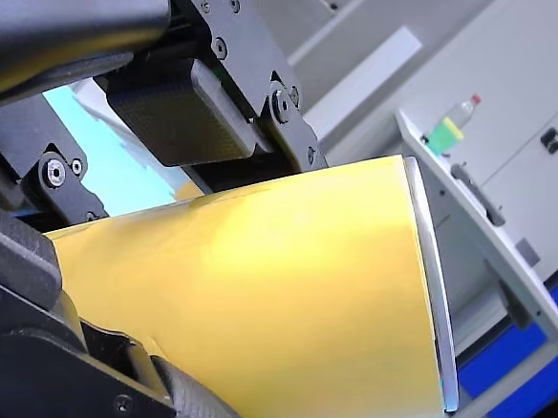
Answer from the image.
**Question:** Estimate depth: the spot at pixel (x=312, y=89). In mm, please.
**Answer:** Seen from the camera, the spot at pixel (x=312, y=89) lies at a depth of 2420 mm.

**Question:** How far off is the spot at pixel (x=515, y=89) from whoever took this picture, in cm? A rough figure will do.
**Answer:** From the viewpoint of this photo, the spot at pixel (x=515, y=89) is 209 cm away.

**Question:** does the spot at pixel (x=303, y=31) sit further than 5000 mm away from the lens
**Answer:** No

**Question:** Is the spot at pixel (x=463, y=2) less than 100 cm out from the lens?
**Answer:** No

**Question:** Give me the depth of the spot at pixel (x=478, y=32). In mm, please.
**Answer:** The spot at pixel (x=478, y=32) has a depth from the camera of 2070 mm.

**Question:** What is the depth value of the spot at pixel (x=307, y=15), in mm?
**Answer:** From the viewpoint of this photo, the spot at pixel (x=307, y=15) is 2340 mm away.

